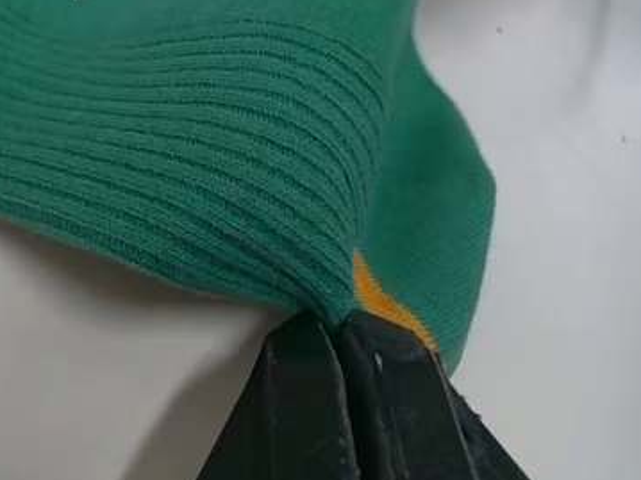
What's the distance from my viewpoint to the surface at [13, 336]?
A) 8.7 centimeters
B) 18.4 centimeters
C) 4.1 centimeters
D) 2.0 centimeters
A
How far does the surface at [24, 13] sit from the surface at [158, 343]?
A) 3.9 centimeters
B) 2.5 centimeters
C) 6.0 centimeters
C
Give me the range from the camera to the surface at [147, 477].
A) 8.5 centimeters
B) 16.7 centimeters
A
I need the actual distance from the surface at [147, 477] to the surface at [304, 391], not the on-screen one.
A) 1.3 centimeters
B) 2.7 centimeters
B
